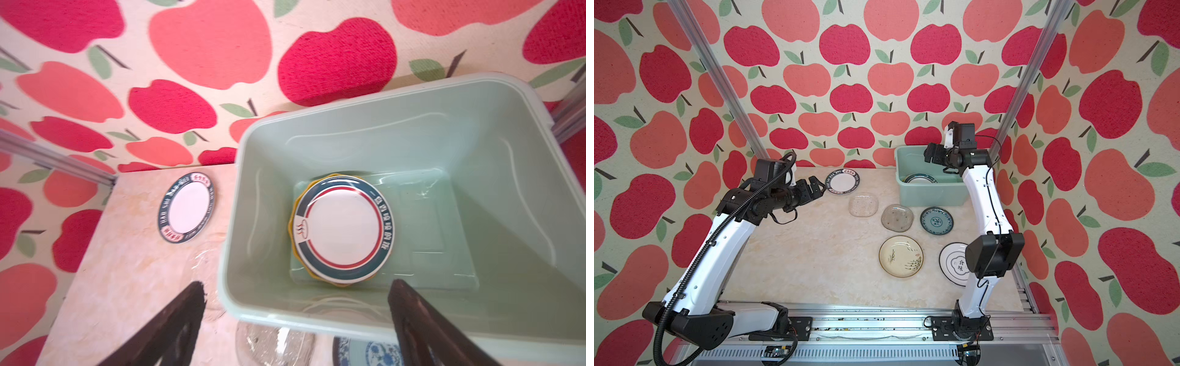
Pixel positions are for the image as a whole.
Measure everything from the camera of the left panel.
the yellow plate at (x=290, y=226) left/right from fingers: left 0.3in
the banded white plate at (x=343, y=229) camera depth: 15.4in
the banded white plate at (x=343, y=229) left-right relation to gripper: right
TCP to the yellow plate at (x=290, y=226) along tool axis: 10.7in
